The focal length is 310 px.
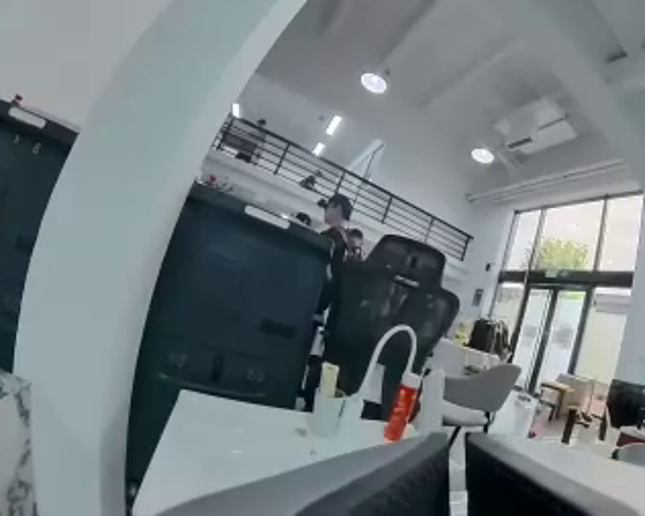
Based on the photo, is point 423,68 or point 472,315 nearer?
point 423,68

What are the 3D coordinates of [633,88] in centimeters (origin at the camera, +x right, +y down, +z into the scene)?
(155.8, -102.2, 99.4)

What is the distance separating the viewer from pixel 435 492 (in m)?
0.08

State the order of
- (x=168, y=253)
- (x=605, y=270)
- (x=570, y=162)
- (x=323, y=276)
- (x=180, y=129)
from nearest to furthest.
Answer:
(x=180, y=129), (x=168, y=253), (x=323, y=276), (x=605, y=270), (x=570, y=162)

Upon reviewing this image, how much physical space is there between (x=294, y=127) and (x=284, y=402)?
605.6 centimetres

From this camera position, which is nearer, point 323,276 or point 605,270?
point 323,276

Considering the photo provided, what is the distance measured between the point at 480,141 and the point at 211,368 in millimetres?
6578

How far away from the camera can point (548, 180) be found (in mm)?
4816

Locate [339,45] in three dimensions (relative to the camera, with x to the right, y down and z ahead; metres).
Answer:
(0.057, -3.779, 5.161)

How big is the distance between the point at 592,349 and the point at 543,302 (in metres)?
1.41

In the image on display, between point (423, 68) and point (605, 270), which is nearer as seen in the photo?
point (605, 270)

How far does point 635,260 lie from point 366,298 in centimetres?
494.1

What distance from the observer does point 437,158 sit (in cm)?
638.5

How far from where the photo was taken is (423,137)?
6231 mm

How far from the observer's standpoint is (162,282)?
0.87 m

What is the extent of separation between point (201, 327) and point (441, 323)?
849 millimetres

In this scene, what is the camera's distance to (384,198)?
21.076ft

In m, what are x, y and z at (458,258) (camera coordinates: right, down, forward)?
(3.006, -0.034, 6.496)

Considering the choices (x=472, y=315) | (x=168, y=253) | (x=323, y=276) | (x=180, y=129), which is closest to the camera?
(x=180, y=129)

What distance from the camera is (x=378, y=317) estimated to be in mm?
1173

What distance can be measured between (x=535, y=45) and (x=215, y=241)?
1687mm

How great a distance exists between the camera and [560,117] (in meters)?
3.90

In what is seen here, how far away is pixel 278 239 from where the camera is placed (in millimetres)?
972
